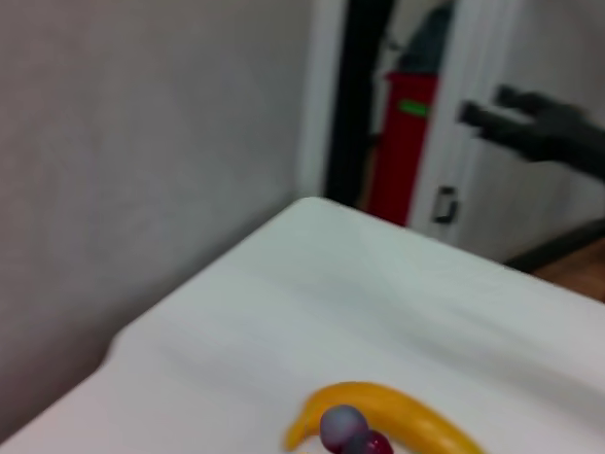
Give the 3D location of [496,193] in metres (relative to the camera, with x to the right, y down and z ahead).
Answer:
(0.405, -0.071, 1.317)

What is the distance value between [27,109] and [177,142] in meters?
0.191

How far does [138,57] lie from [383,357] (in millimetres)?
389

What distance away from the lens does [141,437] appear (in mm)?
544

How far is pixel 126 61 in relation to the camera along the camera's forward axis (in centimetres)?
59.2

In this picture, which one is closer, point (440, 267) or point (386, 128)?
point (440, 267)

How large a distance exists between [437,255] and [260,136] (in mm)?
283

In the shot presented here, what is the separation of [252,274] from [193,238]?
90 mm

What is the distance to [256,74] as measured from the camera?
76.7 centimetres

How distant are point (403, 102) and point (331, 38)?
988 mm

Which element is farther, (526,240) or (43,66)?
(526,240)

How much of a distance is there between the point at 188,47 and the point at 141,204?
6.83 inches

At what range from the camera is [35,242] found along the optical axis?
58.3cm

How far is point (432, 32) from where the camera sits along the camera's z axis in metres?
1.901

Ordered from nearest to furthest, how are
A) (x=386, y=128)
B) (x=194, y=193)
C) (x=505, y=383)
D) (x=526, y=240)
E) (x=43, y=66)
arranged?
(x=43, y=66), (x=505, y=383), (x=194, y=193), (x=526, y=240), (x=386, y=128)

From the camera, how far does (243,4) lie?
69.7 centimetres

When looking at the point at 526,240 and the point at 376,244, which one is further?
the point at 526,240

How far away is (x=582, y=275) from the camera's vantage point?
198.4cm

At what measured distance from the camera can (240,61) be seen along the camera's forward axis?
0.728 metres

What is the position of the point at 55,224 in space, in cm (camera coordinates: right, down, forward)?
(-23.3, -0.2, 59.4)

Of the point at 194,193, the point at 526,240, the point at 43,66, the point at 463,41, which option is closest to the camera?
the point at 43,66

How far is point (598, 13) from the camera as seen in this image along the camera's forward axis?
128.4cm

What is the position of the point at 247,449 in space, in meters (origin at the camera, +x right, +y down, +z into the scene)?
(-0.047, 0.192, 0.544)
